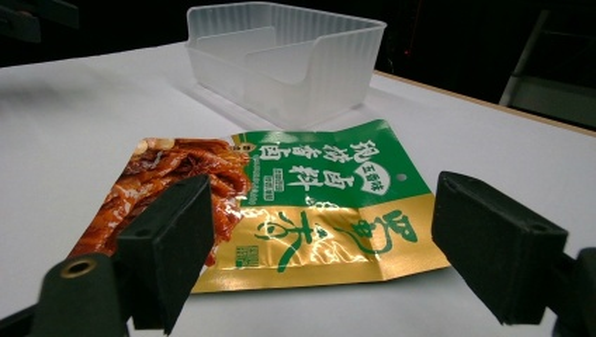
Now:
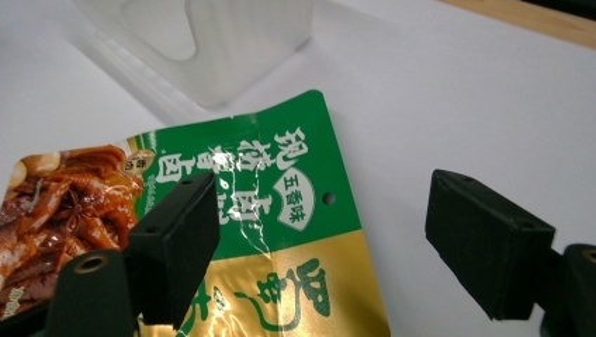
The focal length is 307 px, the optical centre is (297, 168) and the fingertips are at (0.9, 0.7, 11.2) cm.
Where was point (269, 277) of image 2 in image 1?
[359, 222]
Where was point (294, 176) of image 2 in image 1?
[370, 165]
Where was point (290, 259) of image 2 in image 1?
[375, 211]
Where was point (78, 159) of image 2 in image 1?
[189, 144]
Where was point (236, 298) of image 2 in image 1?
[336, 231]
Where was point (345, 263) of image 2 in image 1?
[423, 211]
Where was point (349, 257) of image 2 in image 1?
[426, 208]
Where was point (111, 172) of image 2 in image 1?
[222, 150]
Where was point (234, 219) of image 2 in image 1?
[326, 185]
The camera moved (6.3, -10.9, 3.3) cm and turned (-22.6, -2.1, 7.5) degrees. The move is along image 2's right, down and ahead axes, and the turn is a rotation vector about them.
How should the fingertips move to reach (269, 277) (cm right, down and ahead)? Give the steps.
In image 1: (359, 222)
Lens distortion: small
With the camera's turn undone = (359, 222) rotated by (22.6, 2.1, -7.5) degrees = (370, 90)
Disparity in y = 90 − 277 = -187 px
Pixels from centre = 90 − 168 = -78 px
Depth = (focal length × move down − pixels from centre × move ahead) ÷ disparity = (307 × (-10.9) − (-78) × 3.3) ÷ (-187) = (-3346.3 − (-257.4)) ÷ (-187) = -3088.9 ÷ (-187) = 16.5 cm
Right of the camera = (x − centre x) × depth ÷ focal length = (269 − 297) × 16.5 ÷ 307 = -1.5 cm
Down from the camera = (y − centre y) × depth ÷ focal length = (277 − 168) × 16.5 ÷ 307 = 5.9 cm
Offset = (right, down, depth) − fingertips = (-1.5, 5.9, 16.5) − (0.9, 0.7, 11.2) = (-2.4, 5.2, 5.3) cm
Would closing now pinch that exact spot? no
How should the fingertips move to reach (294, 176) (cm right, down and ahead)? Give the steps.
In image 1: (370, 165)
Lens distortion: small
With the camera's turn undone = (370, 165) rotated by (22.6, 2.1, -7.5) degrees = (380, 24)
Disparity in y = 24 − 176 = -152 px
Pixels from centre = 24 − 168 = -144 px
Depth = (focal length × move down − pixels from centre × move ahead) ÷ disparity = (307 × (-10.9) − (-144) × 3.3) ÷ (-152) = (-3346.3 − (-475.2)) ÷ (-152) = -2871.1 ÷ (-152) = 18.9 cm
Right of the camera = (x − centre x) × depth ÷ focal length = (294 − 297) × 18.9 ÷ 307 = -0.2 cm
Down from the camera = (y − centre y) × depth ÷ focal length = (176 − 168) × 18.9 ÷ 307 = 0.5 cm
Offset = (right, down, depth) − fingertips = (-0.2, 0.5, 18.9) − (0.9, 0.7, 11.2) = (-1.1, -0.2, 7.7) cm
Would closing now pinch that exact spot? no
